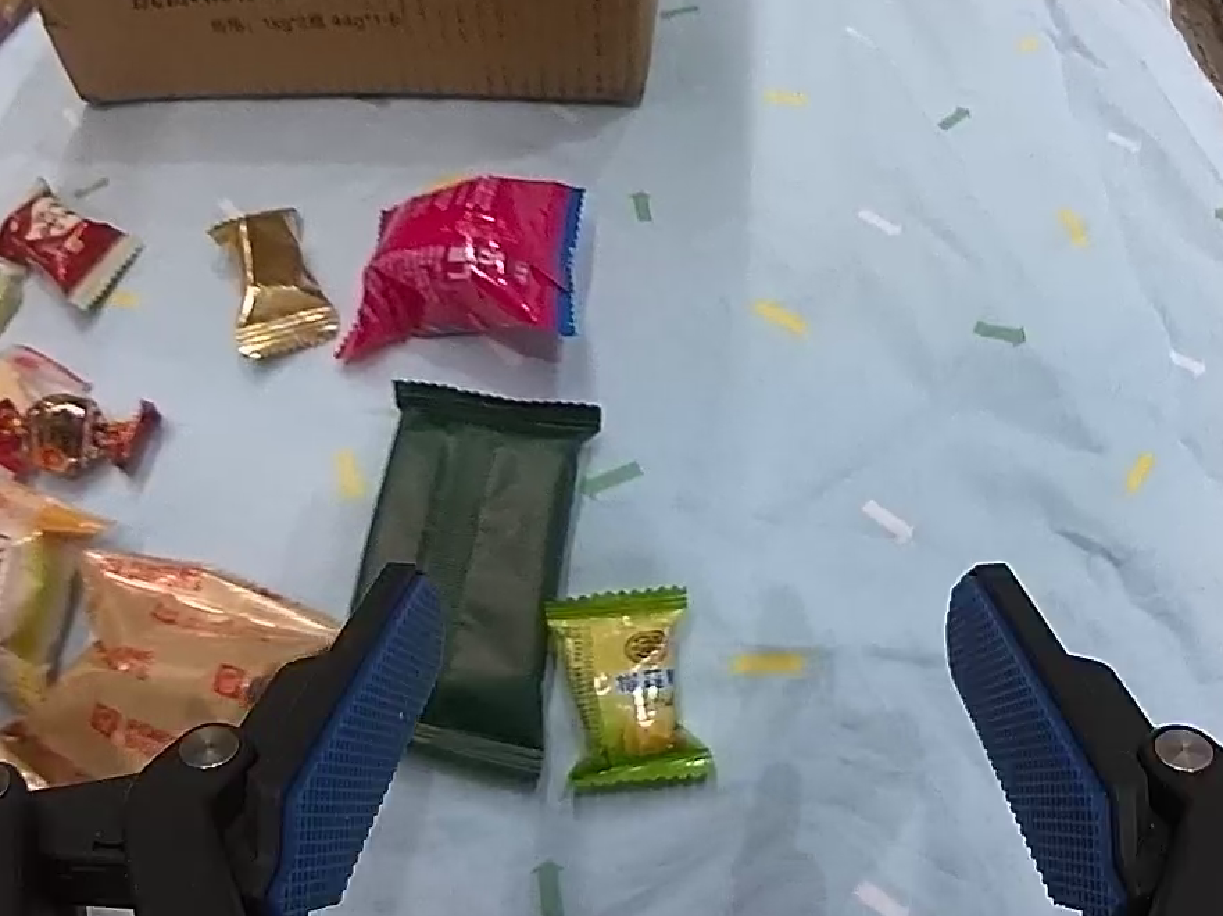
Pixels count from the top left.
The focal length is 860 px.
1. Is the width of the red candy at (x=478, y=253) smaller than 6.1 cm?
(A) Yes
(B) No
(A) Yes
2. Compared with the light blue cloth at (x=840, y=911), is the red candy at (x=478, y=253) on the right or the left in the picture?
(A) left
(B) right
(A) left
3. Toward the light blue cloth at (x=840, y=911), does the gold candy at (x=285, y=315) need to move up or down in the image?
(A) down
(B) up
(A) down
4. In this photo, with respect to the gold candy at (x=285, y=315), does the red candy at (x=478, y=253) appear left or right?
(A) left
(B) right
(B) right
5. Toward the light blue cloth at (x=840, y=911), does the red candy at (x=478, y=253) need to move up or down in the image?
(A) down
(B) up
(A) down
